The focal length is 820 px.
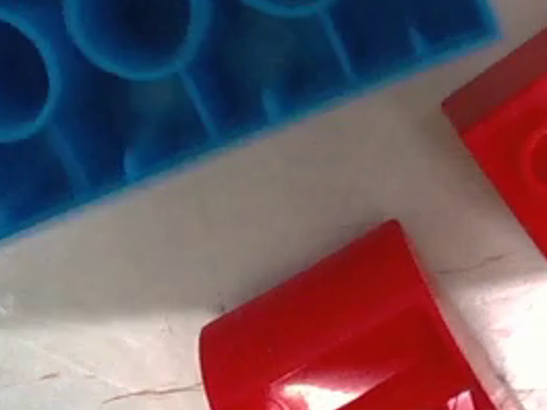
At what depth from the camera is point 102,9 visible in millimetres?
97

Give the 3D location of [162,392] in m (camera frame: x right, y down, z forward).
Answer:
(-0.016, 0.028, 0.125)

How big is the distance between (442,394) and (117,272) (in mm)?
49

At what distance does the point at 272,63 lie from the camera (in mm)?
104

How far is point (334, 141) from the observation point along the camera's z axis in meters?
0.111

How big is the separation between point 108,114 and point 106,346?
37 millimetres

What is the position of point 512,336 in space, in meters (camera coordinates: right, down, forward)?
(0.036, 0.020, 0.118)

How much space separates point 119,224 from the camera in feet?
0.383

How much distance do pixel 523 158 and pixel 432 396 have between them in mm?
32

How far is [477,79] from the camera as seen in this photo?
105 mm

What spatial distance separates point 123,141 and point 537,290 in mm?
61

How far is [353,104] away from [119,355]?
0.165 feet

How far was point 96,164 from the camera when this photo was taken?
10.2 cm

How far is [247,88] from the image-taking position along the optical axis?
0.347ft

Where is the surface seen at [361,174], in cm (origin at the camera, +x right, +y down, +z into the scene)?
(1.2, -0.4, 11.2)

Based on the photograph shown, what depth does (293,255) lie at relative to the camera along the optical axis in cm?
11.6

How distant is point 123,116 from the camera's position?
0.106m

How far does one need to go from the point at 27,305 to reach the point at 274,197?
0.039 metres
